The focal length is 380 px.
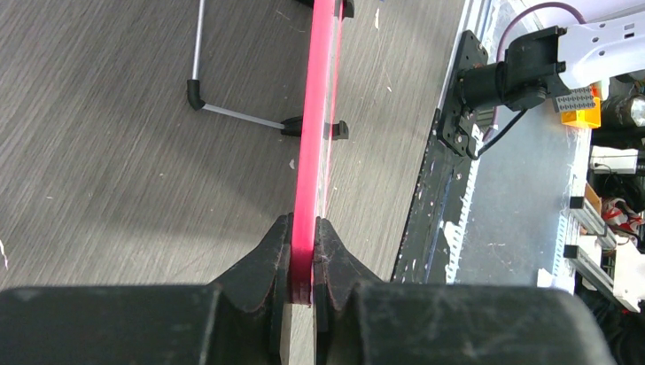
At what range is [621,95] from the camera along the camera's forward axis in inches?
111.91

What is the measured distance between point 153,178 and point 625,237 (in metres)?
1.175

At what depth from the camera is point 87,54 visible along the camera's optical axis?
0.895 feet

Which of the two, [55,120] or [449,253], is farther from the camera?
[449,253]

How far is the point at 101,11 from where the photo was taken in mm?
279

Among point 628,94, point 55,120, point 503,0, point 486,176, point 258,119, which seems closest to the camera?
point 55,120

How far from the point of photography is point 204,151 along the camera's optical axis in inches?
12.94

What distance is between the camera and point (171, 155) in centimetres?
31.0

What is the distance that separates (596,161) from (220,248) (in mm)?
3643

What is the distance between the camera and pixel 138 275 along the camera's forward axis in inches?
11.45

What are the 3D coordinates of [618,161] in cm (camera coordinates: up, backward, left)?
(16.7, -312.1, -236.1)

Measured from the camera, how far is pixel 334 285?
0.080 m

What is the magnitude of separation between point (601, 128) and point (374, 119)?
3196 millimetres

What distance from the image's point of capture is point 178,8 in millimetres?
318

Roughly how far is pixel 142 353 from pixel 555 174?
0.942m

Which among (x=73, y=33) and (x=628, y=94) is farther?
(x=628, y=94)

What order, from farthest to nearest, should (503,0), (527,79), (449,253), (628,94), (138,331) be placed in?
(628,94), (503,0), (449,253), (527,79), (138,331)

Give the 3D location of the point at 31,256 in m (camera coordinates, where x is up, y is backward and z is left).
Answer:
(-0.050, -0.248, 0.196)

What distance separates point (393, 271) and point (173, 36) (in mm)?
361

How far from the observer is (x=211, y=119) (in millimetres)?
334

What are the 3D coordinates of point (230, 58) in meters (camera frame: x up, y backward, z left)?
(0.115, -0.348, 0.085)

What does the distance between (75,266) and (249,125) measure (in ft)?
0.599
